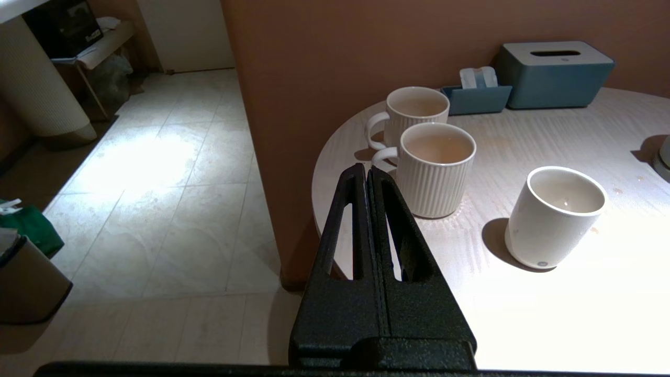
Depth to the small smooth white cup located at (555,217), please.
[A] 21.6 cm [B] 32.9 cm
B

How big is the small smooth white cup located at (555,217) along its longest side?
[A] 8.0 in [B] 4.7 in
B

